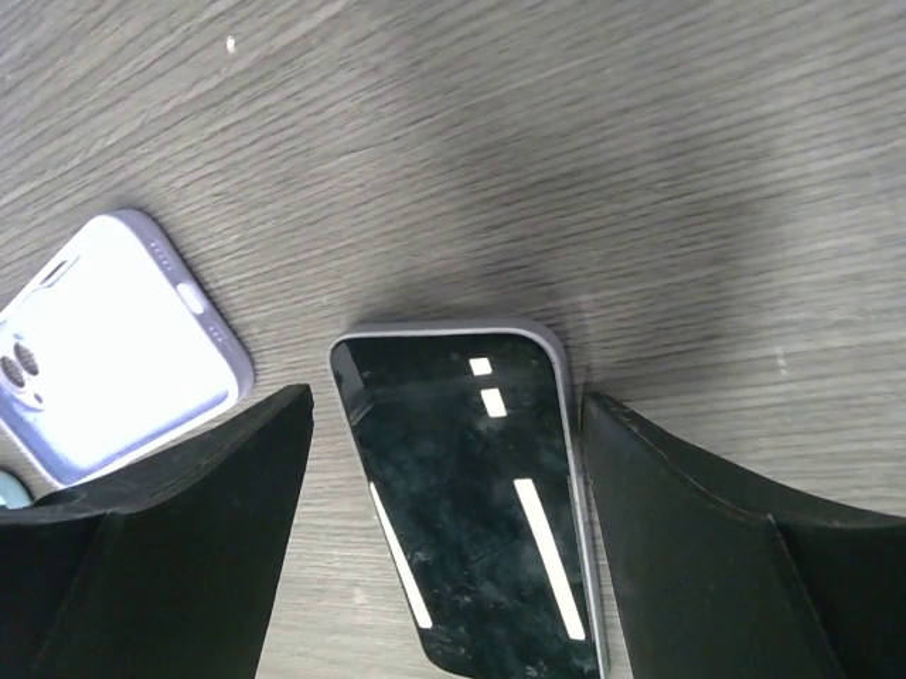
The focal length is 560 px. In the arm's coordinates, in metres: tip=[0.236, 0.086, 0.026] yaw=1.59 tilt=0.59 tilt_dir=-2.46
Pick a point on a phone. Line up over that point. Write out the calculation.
Phone: pixel (457, 409)
Where the gripper would land: (453, 395)
Gap right in the image ≈ 0.001 m
Gap up in the image ≈ -0.004 m
Image right, in the arm's axes = (cos(yaw), sin(yaw)) = (cos(1.59), sin(1.59)) = (-0.019, 1.000)
Image up, in the arm's axes = (-sin(yaw), cos(yaw)) = (-1.000, -0.019)
Move = gap right * image right + gap up * image up = 0.001 * (-0.019, 1.000) + (-0.004) * (-1.000, -0.019) = (0.004, 0.001) m
Goal = tip + move = (0.236, 0.086) + (0.004, 0.001) = (0.240, 0.087) m
Length of the move = sqrt(0.004^2 + 0.001^2) = 0.004 m
Already lined up (within 0.02 m)? 0.004 < 0.02, so yes
